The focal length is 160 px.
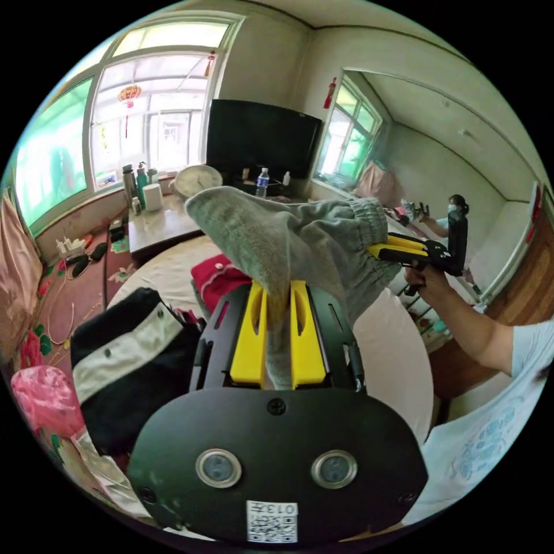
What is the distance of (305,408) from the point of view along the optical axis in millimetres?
45

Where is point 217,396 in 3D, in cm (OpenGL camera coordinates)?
(-2.2, -4.1, -4.7)

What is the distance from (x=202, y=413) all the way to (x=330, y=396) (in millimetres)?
46

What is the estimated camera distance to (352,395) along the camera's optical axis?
0.048m

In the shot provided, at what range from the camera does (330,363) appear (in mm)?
67

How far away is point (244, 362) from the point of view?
6.6cm

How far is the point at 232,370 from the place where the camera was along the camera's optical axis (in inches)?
2.48

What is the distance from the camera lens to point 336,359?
0.068 m

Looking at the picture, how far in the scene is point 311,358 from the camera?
0.228 ft

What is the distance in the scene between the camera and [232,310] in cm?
9.2

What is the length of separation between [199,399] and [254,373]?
0.082ft

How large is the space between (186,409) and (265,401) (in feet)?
0.096

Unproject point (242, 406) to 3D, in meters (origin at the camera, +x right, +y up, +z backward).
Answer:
(-0.013, -0.042, -0.045)

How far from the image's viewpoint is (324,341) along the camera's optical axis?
77mm

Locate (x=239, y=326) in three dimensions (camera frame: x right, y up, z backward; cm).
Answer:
(-2.1, -2.3, -8.3)
